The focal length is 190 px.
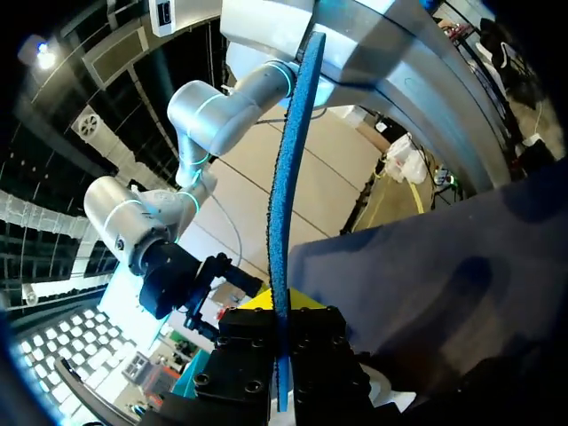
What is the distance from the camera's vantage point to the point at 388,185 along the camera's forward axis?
6.742ft

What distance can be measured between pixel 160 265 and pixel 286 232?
179 millimetres

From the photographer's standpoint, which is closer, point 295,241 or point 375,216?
point 375,216

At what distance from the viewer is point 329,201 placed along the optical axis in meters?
2.407

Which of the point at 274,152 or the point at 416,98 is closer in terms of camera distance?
the point at 416,98

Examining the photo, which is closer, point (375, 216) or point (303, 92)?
point (303, 92)

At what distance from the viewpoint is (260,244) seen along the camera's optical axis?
2.217 metres

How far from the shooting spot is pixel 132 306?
3.619ft

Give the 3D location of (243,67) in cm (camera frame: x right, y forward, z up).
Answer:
(-11.7, 42.1, 45.2)

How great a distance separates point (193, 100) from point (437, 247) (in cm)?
51.7

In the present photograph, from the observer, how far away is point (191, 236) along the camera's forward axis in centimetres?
209.7

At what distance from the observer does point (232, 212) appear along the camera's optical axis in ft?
7.131

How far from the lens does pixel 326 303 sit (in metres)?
0.388

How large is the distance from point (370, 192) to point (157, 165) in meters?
5.316

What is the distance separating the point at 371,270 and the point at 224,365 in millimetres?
339

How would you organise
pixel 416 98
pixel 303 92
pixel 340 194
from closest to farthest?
pixel 303 92 < pixel 416 98 < pixel 340 194

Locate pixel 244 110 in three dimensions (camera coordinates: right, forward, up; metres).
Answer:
(-0.080, 0.342, 0.224)

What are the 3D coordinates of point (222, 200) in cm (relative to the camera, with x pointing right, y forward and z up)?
(-71.9, 215.5, 20.6)

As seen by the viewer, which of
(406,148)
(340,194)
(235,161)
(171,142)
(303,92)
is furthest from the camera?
(171,142)

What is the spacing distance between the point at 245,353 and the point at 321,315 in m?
0.040

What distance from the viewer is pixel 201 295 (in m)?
0.223

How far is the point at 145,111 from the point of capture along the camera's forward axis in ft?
10.559

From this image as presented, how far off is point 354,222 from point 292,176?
8.174ft
